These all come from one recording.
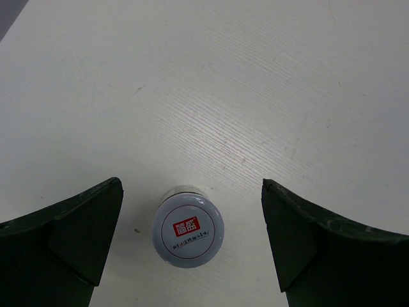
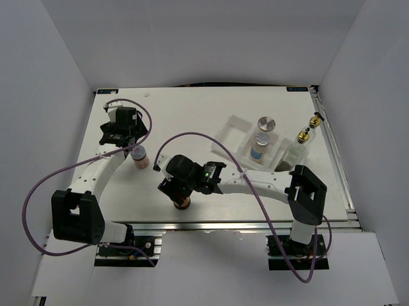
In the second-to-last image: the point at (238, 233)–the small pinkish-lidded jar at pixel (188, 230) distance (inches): 4.7
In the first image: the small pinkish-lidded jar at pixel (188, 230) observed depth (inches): 8.1
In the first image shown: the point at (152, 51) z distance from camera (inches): 12.1
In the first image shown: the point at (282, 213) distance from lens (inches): 4.3
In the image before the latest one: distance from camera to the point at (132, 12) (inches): 12.1
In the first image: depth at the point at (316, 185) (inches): 12.4
